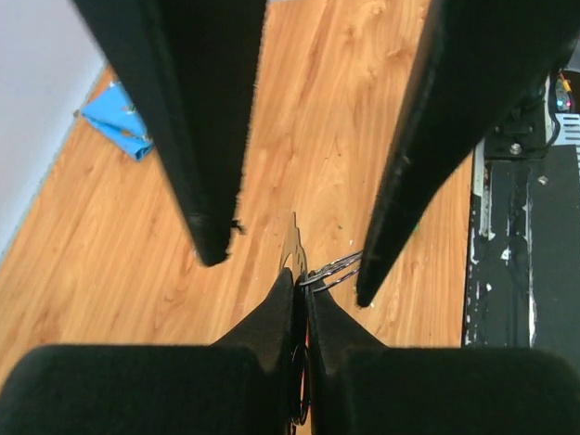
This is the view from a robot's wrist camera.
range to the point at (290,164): 58.6 centimetres
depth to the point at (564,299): 40.6 centimetres
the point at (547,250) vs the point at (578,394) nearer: The point at (578,394)
